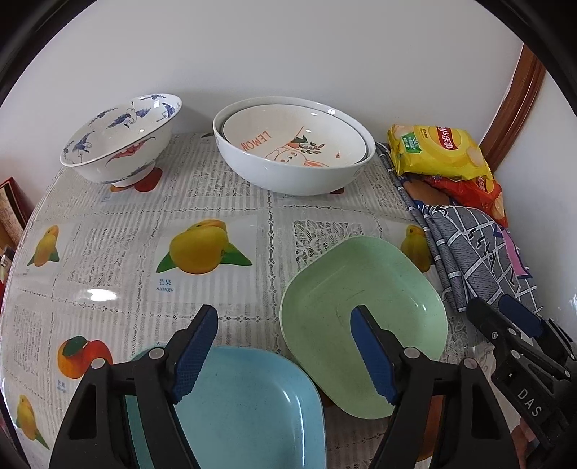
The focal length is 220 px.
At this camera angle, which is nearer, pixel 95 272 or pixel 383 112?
pixel 95 272

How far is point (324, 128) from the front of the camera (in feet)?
0.953

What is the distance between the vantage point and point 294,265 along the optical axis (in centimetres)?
20.7

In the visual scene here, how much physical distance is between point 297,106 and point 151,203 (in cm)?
24.8

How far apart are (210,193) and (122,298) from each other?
0.496 feet

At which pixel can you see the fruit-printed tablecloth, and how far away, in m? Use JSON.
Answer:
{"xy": [119, 220], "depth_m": 0.204}

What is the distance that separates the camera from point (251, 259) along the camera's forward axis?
0.202 metres

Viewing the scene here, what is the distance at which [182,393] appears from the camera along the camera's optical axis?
0.196 ft

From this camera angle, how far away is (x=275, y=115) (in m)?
0.286

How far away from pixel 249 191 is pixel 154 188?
0.410 ft

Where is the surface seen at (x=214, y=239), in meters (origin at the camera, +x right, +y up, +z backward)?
(-0.066, 0.011, -0.200)

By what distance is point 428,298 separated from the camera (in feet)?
0.591

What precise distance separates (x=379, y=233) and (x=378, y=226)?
0.040 ft

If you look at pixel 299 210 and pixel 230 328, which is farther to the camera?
pixel 299 210

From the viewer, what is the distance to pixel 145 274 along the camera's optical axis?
17.8cm

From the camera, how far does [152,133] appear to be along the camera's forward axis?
0.584 feet

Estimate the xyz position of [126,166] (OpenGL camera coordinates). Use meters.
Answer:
(-0.174, 0.093, -0.185)
